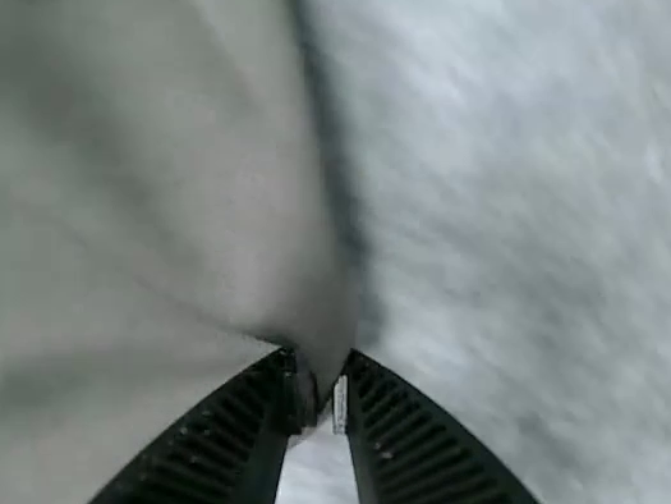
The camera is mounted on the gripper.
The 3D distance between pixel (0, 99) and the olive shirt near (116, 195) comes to 30 mm.
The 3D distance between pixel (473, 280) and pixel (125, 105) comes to 85 mm.
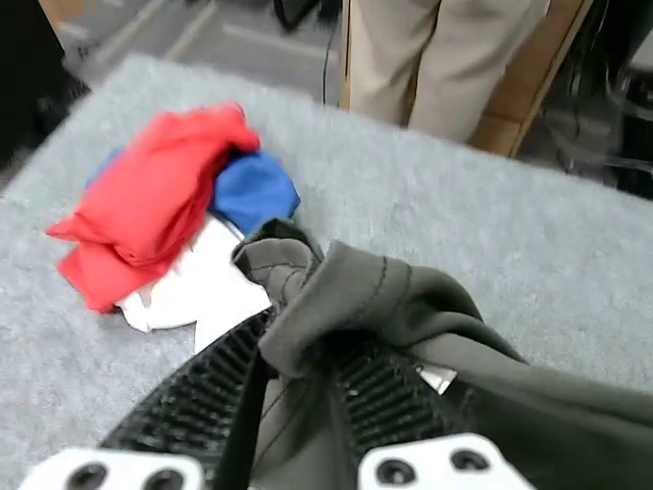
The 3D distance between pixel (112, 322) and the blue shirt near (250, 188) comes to 182 mm.
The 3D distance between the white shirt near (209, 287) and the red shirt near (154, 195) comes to 102 mm.
